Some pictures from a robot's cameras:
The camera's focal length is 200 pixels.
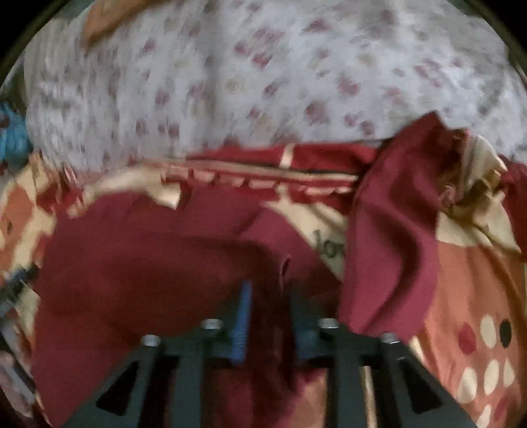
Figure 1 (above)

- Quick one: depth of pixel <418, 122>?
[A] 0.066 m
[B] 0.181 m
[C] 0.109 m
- B
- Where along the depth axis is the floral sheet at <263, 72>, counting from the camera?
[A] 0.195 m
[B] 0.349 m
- A
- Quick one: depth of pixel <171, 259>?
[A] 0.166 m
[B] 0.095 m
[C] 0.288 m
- A
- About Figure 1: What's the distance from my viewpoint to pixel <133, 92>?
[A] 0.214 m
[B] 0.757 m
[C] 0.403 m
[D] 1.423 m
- A
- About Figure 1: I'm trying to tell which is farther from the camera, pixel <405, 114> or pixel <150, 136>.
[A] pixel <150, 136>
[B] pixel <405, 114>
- A
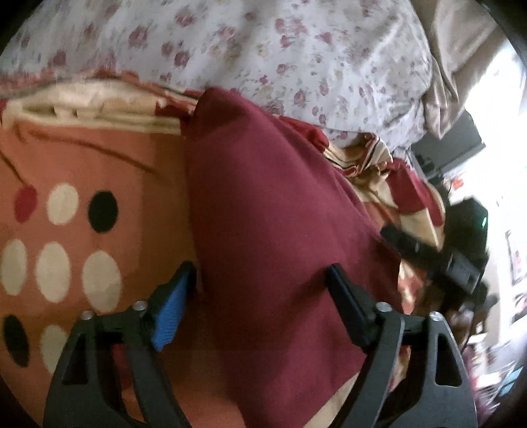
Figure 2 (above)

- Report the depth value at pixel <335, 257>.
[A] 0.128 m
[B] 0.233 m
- A
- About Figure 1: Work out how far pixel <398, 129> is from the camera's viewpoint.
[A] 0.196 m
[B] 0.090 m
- A
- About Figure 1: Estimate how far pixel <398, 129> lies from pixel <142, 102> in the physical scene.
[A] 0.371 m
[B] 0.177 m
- A
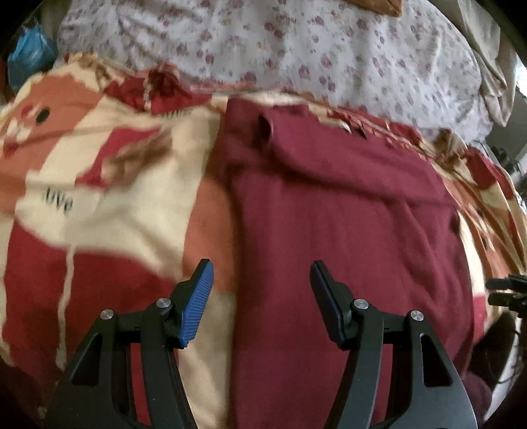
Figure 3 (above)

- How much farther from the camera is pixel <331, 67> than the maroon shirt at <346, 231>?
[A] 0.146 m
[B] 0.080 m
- A
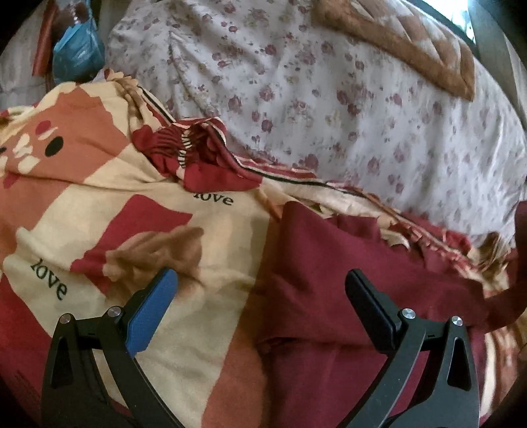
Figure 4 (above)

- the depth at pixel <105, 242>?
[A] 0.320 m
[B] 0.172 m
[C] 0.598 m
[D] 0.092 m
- B
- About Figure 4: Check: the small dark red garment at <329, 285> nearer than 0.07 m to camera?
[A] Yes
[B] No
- B
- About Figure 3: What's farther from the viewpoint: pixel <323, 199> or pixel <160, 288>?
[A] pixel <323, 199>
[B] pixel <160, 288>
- A
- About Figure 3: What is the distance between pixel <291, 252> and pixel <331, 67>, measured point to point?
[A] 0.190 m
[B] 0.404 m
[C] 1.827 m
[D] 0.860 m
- B
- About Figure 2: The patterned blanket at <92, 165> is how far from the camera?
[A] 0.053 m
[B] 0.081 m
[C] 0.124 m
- C
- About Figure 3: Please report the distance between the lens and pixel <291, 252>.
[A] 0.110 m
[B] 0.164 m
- B
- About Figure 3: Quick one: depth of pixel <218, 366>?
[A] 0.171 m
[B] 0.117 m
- B
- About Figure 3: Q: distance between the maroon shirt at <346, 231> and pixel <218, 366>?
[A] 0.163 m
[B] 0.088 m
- A
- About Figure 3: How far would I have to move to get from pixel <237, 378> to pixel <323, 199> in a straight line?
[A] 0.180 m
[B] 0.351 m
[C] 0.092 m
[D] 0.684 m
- A
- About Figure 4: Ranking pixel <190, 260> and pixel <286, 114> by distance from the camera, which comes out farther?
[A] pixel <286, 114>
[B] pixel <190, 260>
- A
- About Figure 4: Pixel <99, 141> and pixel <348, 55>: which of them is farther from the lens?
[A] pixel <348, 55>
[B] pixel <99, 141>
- A
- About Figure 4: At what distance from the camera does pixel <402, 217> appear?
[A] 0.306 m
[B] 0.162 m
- A
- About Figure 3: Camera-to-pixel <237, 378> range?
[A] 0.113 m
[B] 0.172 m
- A
